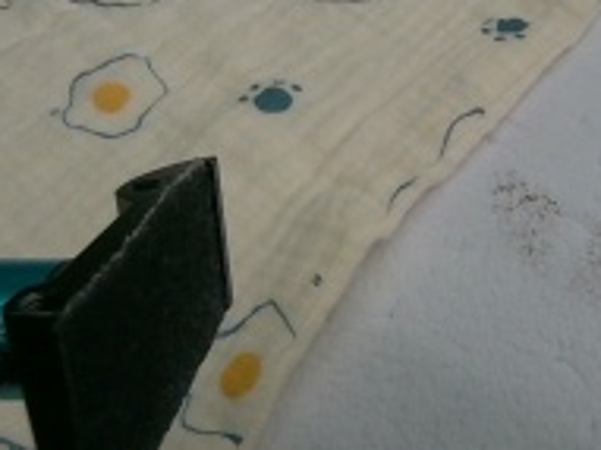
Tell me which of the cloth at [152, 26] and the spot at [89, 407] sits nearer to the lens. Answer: Looks like the spot at [89, 407].
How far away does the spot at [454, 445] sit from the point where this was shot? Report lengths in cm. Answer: Looks like 13.6 cm.
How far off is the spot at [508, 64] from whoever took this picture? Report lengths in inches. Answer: It's about 7.8 in away.
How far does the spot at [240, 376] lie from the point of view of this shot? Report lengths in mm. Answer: About 150 mm from the camera.
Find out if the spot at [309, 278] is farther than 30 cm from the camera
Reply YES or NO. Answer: NO
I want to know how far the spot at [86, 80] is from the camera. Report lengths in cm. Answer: Around 20.9 cm.
